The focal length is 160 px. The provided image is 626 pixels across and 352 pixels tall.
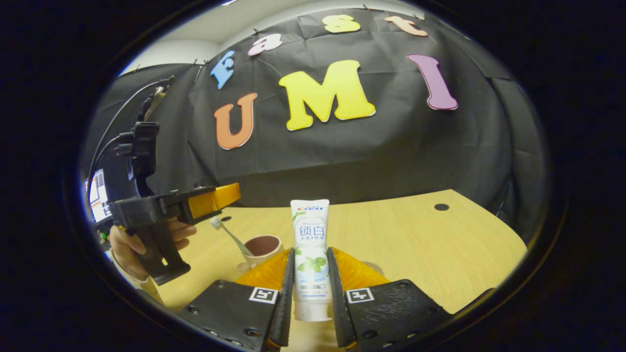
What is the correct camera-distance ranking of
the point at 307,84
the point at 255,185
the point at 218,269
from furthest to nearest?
the point at 255,185, the point at 307,84, the point at 218,269

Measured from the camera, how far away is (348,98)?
0.508m

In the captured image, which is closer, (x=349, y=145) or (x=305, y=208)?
(x=305, y=208)

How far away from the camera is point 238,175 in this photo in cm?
74.2

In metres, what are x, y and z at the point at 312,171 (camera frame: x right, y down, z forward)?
(-0.010, -0.037, 0.620)

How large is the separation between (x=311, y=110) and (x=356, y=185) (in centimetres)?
38.1

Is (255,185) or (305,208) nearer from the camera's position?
(305,208)

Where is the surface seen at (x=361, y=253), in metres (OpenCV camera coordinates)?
(0.102, 0.184, 0.302)

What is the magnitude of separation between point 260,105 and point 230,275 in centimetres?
76.4

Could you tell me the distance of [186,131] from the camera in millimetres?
818

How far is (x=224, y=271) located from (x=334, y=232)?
0.323m

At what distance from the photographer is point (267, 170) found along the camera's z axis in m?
0.679

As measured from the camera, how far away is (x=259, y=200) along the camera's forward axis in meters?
0.735

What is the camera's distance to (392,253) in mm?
270

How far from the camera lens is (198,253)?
1.096 feet

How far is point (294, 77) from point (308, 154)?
0.417 m

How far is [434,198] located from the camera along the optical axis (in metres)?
0.450

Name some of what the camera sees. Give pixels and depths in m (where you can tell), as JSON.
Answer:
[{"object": "smooth white toothpaste", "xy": [310, 254], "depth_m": 0.117}, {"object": "slim toothbrush", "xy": [230, 235]}, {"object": "round tan cup", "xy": [262, 247], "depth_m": 0.265}, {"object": "wood-grain worktop", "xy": [415, 244], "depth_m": 0.271}]
